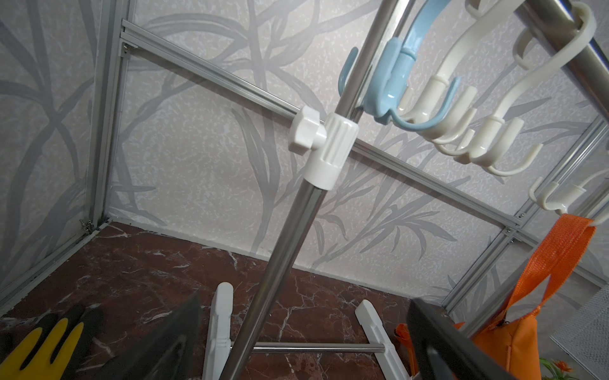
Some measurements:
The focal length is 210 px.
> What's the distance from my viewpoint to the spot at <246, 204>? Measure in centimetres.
Depth: 58.8 centimetres.
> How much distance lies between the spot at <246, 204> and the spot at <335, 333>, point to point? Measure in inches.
Best guess: 14.8 inches.
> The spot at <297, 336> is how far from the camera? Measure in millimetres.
Somewhere near 463 millimetres.
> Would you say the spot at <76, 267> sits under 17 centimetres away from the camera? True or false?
False
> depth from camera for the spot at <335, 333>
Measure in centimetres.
Estimated at 51.1 centimetres.
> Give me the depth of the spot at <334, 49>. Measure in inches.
It's 18.8 inches away.
